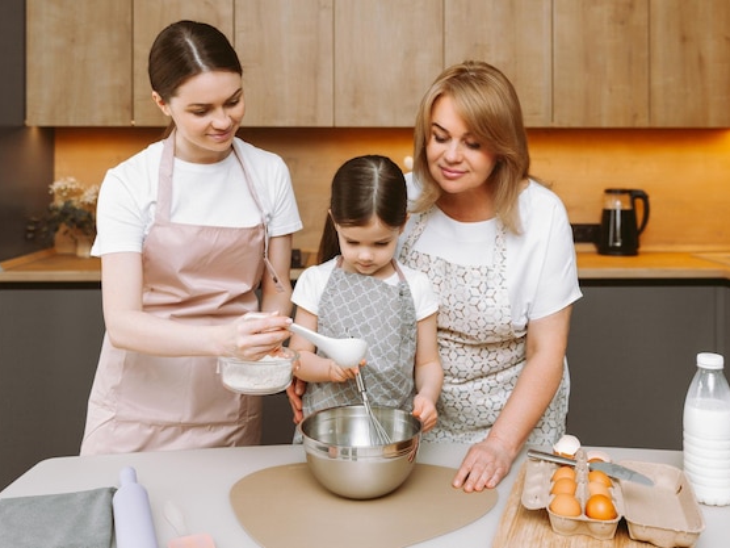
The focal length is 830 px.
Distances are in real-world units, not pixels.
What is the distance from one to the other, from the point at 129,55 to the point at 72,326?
1.02 meters

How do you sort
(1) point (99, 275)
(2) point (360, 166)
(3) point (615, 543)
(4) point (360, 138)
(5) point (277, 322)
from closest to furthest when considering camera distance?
(3) point (615, 543), (5) point (277, 322), (2) point (360, 166), (1) point (99, 275), (4) point (360, 138)

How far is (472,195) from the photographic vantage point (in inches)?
66.4

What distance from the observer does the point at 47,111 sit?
10.1ft

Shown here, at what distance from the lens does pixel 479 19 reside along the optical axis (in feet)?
10.1

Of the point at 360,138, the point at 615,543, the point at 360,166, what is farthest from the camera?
the point at 360,138

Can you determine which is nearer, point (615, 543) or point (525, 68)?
point (615, 543)

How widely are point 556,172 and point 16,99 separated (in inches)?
82.9

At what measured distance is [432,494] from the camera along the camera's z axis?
1.18 m

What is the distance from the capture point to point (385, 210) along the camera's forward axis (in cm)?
146

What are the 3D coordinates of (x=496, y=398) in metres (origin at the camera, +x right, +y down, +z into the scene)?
(0.26, 0.25, 1.65)

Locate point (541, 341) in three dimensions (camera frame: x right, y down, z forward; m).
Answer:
(0.34, 0.13, 1.59)

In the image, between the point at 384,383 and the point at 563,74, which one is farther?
the point at 563,74

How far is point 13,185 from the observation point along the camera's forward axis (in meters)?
2.98

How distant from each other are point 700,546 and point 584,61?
2.40 m

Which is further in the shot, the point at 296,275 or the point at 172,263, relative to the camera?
the point at 296,275

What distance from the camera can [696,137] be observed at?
135 inches

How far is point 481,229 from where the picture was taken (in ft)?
5.43

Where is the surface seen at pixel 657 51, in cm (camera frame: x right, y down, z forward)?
(109, -83, 311)

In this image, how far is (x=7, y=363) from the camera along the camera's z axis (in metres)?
2.83

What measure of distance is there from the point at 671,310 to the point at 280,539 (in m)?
2.22

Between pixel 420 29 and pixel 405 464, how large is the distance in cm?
227

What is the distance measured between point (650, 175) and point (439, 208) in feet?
6.67
